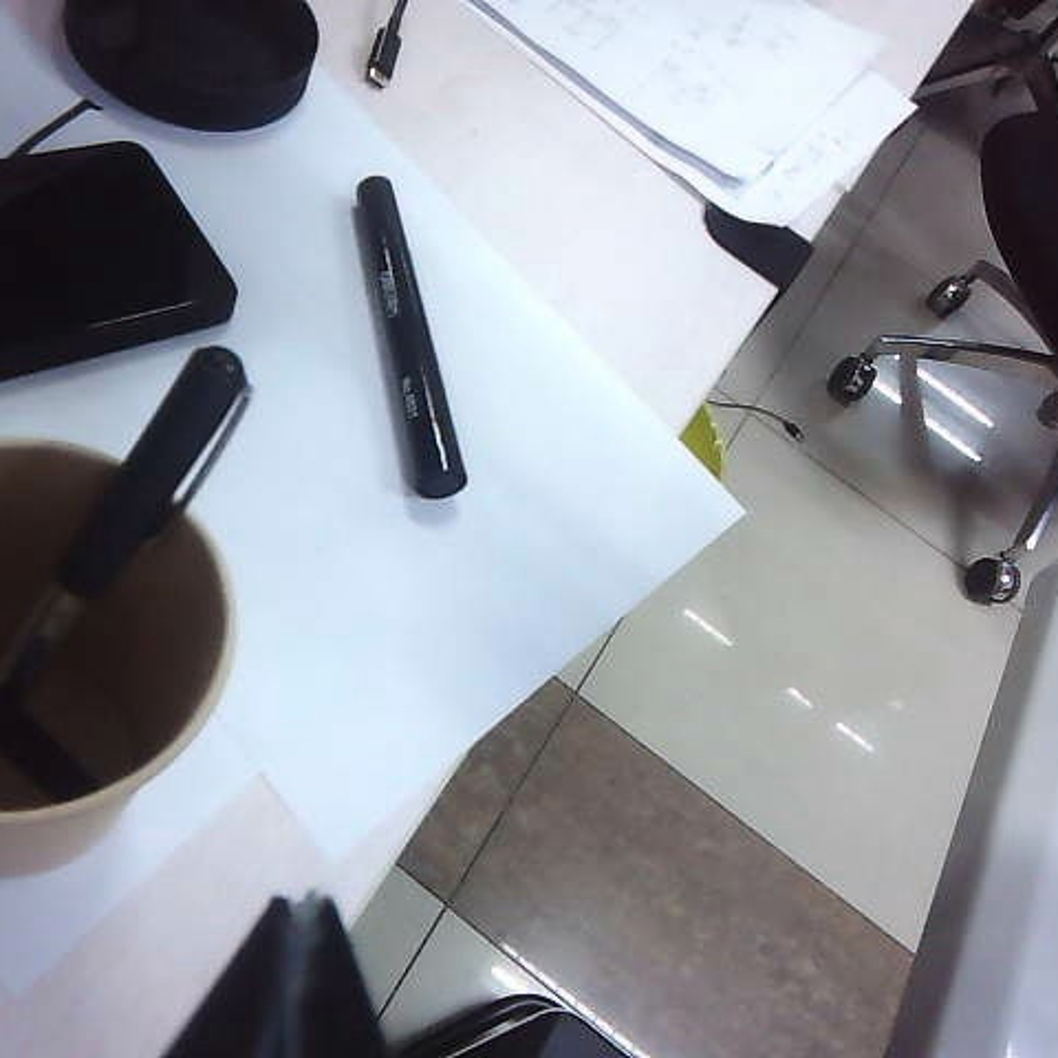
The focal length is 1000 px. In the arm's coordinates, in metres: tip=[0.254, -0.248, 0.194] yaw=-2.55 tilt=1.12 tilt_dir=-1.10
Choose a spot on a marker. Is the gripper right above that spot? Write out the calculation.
Marker: at (408, 331)
Where the gripper would land: below the image
Error right in the image ≈ 0.046 m
Error up in the image ≈ 0.235 m
Image right, in the arm's axes = (cos(yaw), sin(yaw)) = (cos(-2.55), sin(-2.55)) = (-0.830, -0.558)
Image up, in the arm's axes = (-sin(yaw), cos(yaw)) = (0.558, -0.830)
Move = error right × image right + error up × image up = 0.046 × (-0.830, -0.558) + 0.235 × (0.558, -0.830) = (0.093, -0.221) m
Goal = tip + move = (0.254, -0.248) + (0.093, -0.221) = (0.347, -0.469) m
Length of the move = √(0.093² + (-0.221)²) = 0.240 m
Lined up (within 0.02 m)? 0.240 ≥ 0.02, so no
